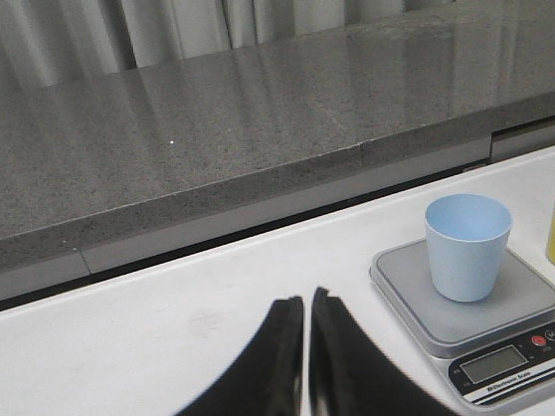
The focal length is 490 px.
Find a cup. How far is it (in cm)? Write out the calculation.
Pixel: (467, 226)
Edges: (468, 194), (468, 301)
Size in pixels = 301 - 194 = 107 px
True size ~ 10.0 cm
Depth = focal length * true size / size in pixels = 490 * 10.0 / 107 = 45.8 cm
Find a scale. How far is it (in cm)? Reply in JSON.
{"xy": [509, 348], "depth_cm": 43.6}
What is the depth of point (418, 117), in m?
0.689
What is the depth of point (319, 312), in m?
0.109
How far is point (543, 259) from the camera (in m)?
0.554
